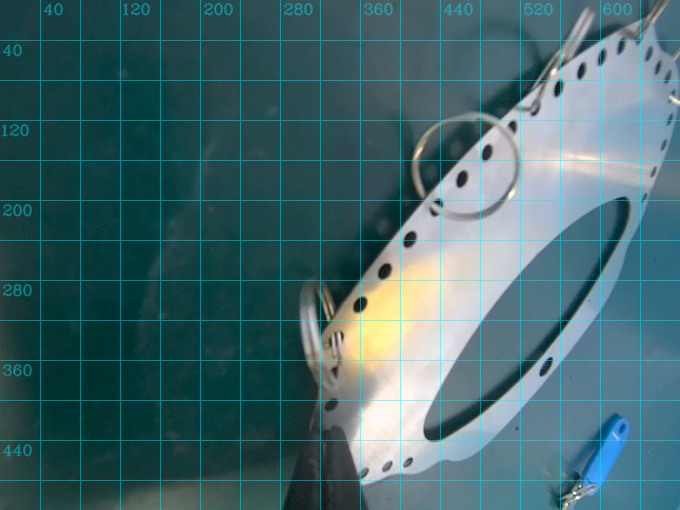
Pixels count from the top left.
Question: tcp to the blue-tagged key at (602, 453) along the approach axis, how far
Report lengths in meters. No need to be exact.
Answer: Roughly 0.07 m

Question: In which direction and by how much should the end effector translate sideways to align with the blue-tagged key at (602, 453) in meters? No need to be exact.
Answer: 0.17 m to the right

